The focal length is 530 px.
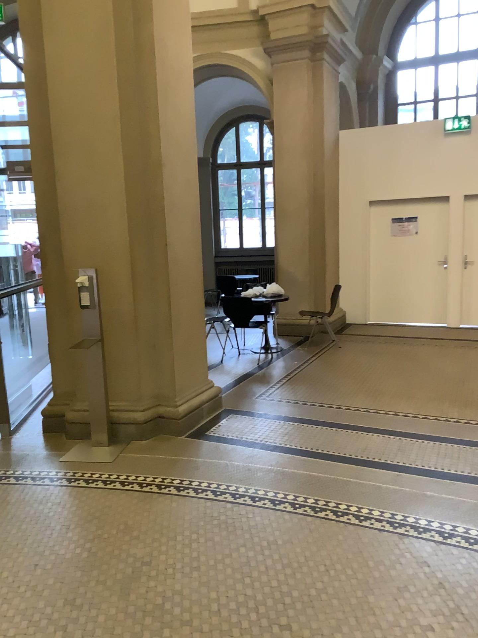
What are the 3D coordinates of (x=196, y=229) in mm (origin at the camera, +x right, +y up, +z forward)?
(-364, 737, 4453)

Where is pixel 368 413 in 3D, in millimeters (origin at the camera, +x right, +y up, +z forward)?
(1075, -808, 4438)

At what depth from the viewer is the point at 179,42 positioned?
410 centimetres

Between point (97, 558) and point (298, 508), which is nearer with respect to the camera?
point (97, 558)

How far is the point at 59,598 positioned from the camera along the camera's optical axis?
2324 mm

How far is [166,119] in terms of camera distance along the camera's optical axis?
4.07 m

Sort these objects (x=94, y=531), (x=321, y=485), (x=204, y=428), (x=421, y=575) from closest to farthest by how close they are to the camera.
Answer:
(x=421, y=575), (x=94, y=531), (x=321, y=485), (x=204, y=428)

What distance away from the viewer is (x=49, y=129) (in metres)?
3.93

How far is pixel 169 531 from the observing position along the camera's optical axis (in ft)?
9.22

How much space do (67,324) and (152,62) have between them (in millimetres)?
2100

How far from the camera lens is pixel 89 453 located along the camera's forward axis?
3.84m

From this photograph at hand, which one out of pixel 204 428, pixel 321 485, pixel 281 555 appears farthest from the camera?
pixel 204 428

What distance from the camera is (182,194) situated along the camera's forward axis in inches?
166

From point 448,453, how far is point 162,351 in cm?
222

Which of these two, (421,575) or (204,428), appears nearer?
(421,575)

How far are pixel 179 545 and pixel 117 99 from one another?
3.04 meters

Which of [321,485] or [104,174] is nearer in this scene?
[321,485]

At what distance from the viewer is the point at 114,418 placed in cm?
414

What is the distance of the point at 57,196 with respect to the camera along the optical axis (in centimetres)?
401

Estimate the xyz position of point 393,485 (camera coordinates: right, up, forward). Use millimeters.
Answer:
(929, -1022, 3213)

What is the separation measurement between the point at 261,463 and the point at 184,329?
1305 mm

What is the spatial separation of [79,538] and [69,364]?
182 cm

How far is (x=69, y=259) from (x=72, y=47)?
1.52 metres
